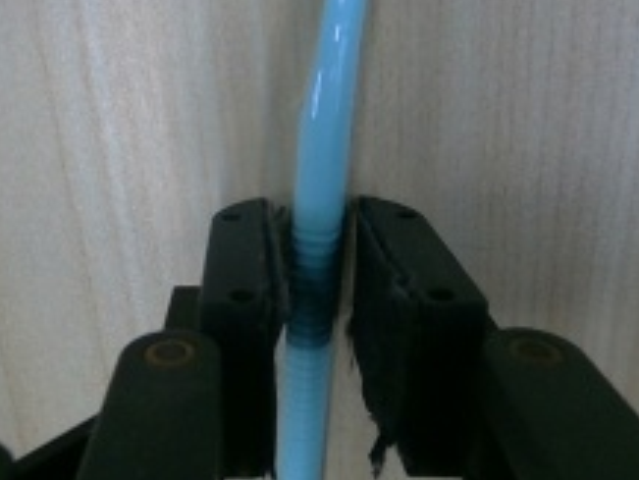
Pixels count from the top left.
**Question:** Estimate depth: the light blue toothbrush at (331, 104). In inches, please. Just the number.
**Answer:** 3.9

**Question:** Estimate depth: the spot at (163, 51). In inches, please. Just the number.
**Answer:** 3.8

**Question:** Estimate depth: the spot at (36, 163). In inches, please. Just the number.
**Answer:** 4.0

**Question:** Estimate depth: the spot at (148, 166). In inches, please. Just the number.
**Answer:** 4.1

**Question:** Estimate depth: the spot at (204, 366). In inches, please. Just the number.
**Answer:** 2.5

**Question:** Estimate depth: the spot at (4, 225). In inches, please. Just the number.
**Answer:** 4.2

